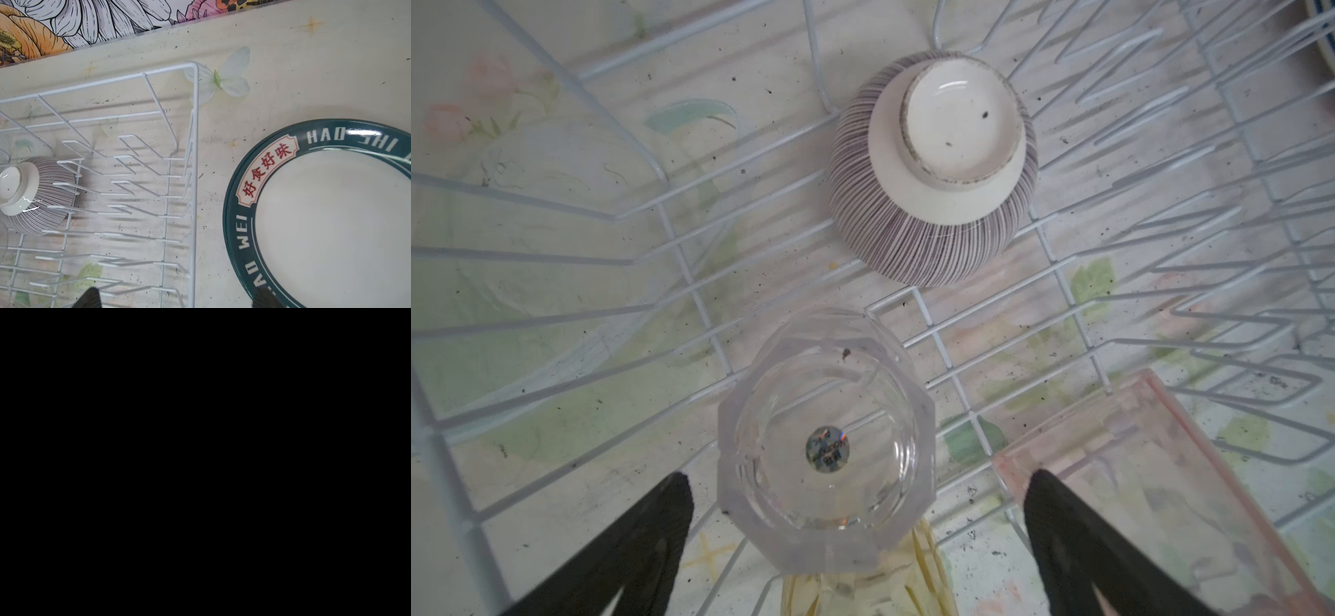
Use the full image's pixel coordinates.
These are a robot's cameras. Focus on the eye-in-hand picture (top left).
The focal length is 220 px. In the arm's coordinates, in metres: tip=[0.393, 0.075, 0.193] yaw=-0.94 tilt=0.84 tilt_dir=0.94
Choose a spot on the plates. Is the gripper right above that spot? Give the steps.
Plates: pixel (346, 237)
Going straight down, the gripper lands at: (223, 269)
Gap right in the image ~ 0.121 m
Gap up in the image ~ 0.030 m
Image right, in the arm's axes = (cos(yaw), sin(yaw)) = (cos(-0.94), sin(-0.94)) = (0.590, -0.808)
Image up, in the arm's axes = (-sin(yaw), cos(yaw)) = (0.808, 0.590)
Move = gap right * image right + gap up * image up = 0.121 * (0.590, -0.808) + 0.030 * (0.808, 0.590) = (0.096, -0.080) m
Target = tip + move = (0.393, 0.075) + (0.096, -0.080) = (0.489, -0.005) m
Length of the move = sqrt(0.096**2 + (-0.080)**2) = 0.125 m
Lined up (within 0.02 m)? 0.125 >= 0.02, so no
